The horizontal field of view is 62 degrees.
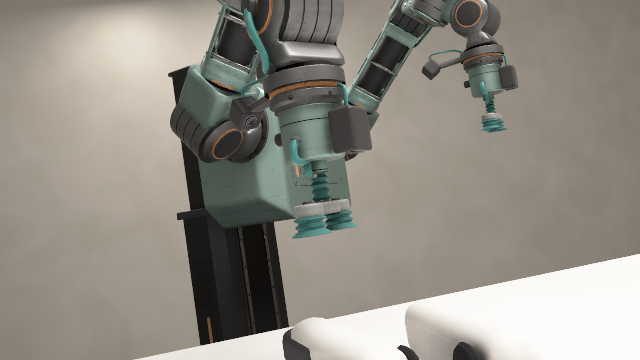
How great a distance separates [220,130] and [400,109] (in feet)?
9.505

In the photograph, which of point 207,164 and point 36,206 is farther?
point 36,206

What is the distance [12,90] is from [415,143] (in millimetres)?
2496

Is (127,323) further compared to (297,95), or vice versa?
(127,323)

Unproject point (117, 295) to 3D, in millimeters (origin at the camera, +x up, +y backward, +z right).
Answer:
(-668, -3098, -1172)

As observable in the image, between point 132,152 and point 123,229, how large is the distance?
45.8 centimetres

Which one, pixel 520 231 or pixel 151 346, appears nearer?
pixel 151 346

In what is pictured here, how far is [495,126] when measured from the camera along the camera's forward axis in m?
0.850

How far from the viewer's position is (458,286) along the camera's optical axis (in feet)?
11.967

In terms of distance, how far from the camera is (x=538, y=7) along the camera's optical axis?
4.015 metres

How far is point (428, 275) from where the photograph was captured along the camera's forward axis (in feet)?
11.808

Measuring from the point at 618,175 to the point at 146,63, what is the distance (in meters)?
3.484

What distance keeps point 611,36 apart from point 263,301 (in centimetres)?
405.9

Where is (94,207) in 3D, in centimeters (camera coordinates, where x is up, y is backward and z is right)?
(-16.0, -310.9, -130.9)

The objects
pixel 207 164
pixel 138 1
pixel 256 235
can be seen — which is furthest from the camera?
pixel 138 1

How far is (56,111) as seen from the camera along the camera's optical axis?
310.3 cm

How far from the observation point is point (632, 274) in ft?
2.243

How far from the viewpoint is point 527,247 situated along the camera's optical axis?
381.0 centimetres

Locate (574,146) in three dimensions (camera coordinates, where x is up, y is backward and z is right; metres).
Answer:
(0.249, -3.987, 1.895)

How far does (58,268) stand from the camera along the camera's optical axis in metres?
3.032

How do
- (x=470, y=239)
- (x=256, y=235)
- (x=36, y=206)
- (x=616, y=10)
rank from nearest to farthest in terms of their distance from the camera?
(x=256, y=235)
(x=36, y=206)
(x=470, y=239)
(x=616, y=10)

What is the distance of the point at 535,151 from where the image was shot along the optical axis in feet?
12.786

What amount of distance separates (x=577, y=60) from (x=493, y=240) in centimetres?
155.5
